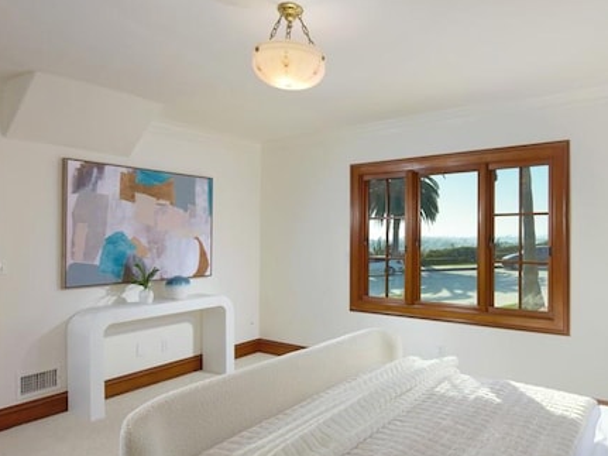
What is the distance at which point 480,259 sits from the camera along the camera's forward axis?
3.73m

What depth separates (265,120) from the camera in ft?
14.2

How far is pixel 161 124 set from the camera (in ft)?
14.6

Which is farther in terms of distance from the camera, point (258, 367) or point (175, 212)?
point (175, 212)

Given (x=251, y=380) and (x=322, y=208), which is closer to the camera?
(x=251, y=380)

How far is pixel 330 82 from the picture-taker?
3240 millimetres

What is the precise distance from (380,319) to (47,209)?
2.92 metres

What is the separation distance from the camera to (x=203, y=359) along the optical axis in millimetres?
4702

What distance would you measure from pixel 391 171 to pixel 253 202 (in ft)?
5.72

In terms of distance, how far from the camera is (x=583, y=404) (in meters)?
1.81

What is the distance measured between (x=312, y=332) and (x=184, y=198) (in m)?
1.89

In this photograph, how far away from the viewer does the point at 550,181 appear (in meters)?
3.38

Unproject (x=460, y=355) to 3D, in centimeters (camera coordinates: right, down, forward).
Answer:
(136, 110, 375)

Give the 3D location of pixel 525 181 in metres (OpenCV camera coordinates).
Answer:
(1.82, -0.38, 3.55)

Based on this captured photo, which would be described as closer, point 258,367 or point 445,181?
point 258,367

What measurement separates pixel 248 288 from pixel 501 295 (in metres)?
2.78

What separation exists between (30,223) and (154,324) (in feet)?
4.41

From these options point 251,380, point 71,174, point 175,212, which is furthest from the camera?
point 175,212

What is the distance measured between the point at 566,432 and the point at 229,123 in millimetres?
3782

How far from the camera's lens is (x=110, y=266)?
4.00 m

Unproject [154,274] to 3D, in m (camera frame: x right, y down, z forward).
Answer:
(-1.33, 0.43, 4.25)

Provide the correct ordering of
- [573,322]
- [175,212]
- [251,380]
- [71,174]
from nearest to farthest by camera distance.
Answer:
[251,380] < [573,322] < [71,174] < [175,212]

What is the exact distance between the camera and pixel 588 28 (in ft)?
7.43
